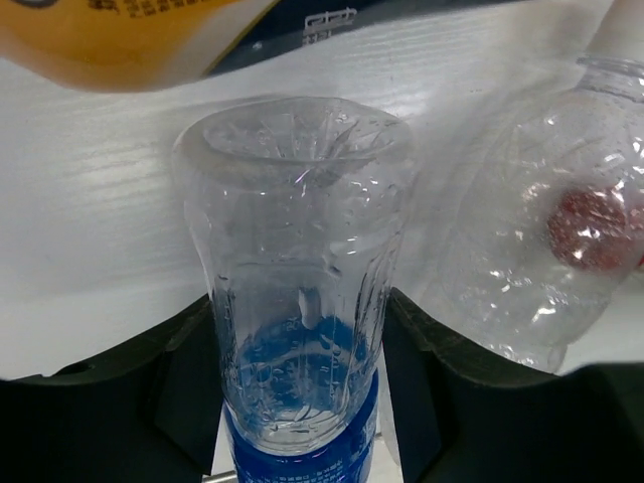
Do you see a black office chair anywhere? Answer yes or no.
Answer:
No.
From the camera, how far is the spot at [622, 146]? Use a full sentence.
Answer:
In this image, the depth of the spot at [622, 146] is roughly 6.9 inches.
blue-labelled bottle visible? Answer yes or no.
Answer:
Yes.
